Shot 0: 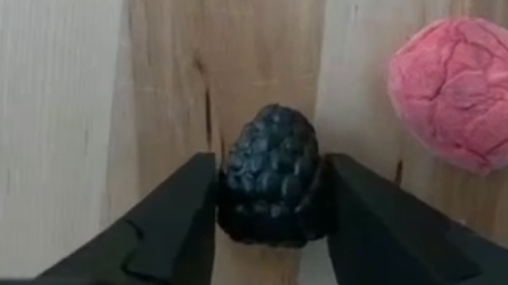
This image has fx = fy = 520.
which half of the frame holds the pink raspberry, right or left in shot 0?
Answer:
right
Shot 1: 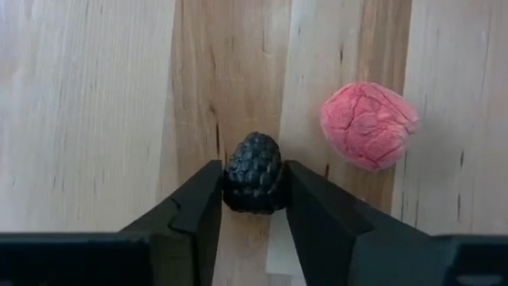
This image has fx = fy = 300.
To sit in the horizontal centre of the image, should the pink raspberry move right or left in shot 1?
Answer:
left
